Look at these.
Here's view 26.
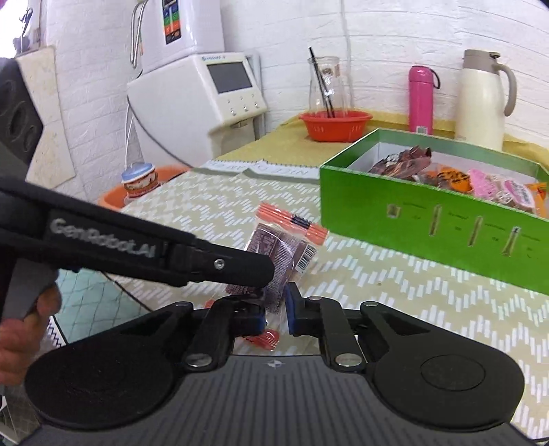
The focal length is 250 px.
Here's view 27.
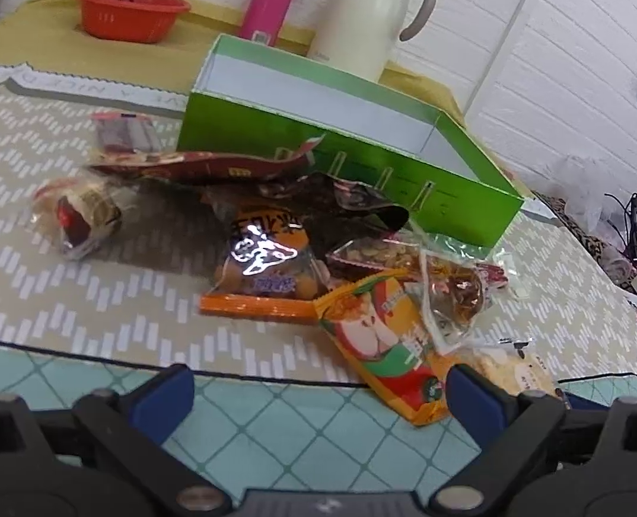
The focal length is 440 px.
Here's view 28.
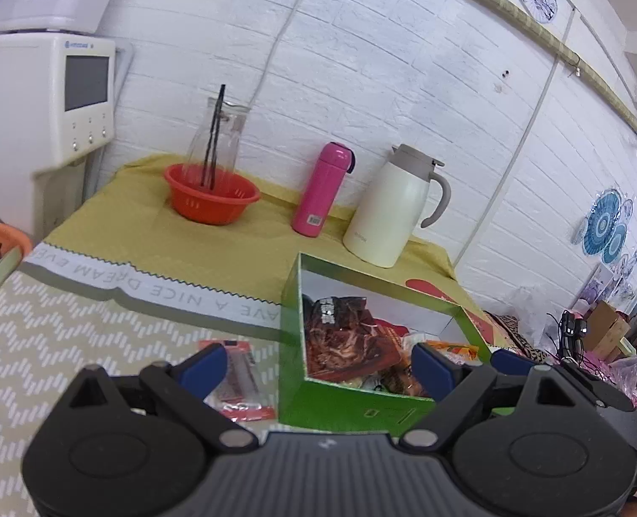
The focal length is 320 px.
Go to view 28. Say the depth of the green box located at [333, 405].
The depth is 9.5 inches.
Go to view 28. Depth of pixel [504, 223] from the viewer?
Its depth is about 32.5 inches.
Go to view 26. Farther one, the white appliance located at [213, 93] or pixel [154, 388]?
That would be the white appliance located at [213, 93].
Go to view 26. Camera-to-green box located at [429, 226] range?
7.3 inches, roughly.
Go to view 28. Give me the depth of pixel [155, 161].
Somewhere near 23.1 inches.
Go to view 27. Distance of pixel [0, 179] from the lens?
About 9.1 inches.
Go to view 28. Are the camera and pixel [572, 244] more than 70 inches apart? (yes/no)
No.
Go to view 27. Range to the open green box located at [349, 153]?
11.9 inches, roughly.
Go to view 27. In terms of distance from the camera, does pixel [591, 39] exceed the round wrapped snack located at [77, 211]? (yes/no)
Yes.
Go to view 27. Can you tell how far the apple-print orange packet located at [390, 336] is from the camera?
Close to 8.5 inches.
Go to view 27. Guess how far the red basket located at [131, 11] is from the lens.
Estimated at 19.2 inches.
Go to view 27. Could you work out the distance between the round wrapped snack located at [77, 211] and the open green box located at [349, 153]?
My estimate is 7.2 inches.
